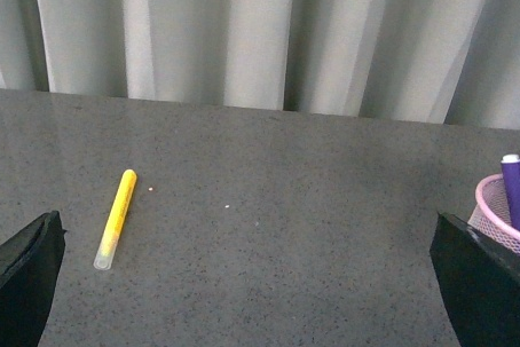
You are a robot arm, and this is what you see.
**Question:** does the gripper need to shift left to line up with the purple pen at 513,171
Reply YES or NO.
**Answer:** NO

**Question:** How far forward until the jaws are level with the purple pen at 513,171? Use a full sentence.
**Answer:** The fingertips would draw even with the purple pen at 513,171 after a forward move of 22.8 centimeters.

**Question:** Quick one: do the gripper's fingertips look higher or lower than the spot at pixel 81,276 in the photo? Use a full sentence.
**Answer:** In the photo, the gripper's fingertips appear higher than the spot at pixel 81,276.

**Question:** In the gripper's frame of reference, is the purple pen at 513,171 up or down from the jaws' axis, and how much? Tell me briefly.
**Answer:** Move the gripper 14.1 centimeters down.

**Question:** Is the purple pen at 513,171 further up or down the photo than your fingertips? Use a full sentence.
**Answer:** The purple pen at 513,171 is further up in the photo.

